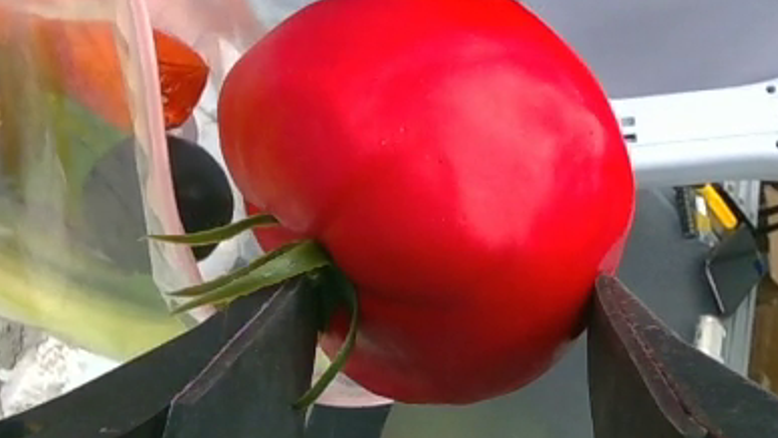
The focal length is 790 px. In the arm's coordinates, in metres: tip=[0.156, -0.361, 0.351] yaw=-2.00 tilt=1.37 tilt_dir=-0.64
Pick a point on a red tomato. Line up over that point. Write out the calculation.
Red tomato: at (415, 125)
Where the gripper would land: (446, 295)
Offset right in the image ~ -0.027 m
Offset up in the image ~ 0.018 m
Image right, in the arm's axes = (cos(yaw), sin(yaw)) = (cos(-2.00), sin(-2.00)) = (-0.416, -0.909)
Image up, in the arm's axes = (-sin(yaw), cos(yaw)) = (0.909, -0.416)
Move = offset right * image right + offset up * image up = -0.027 * (-0.416, -0.909) + 0.018 * (0.909, -0.416) = (0.028, 0.017) m
New position = tip + move = (0.156, -0.361) + (0.028, 0.017) = (0.184, -0.344) m
Distance to move = sqrt(0.028**2 + 0.017**2) = 0.033 m
Lined up already (within 0.02 m)? 0.033 >= 0.02, so no
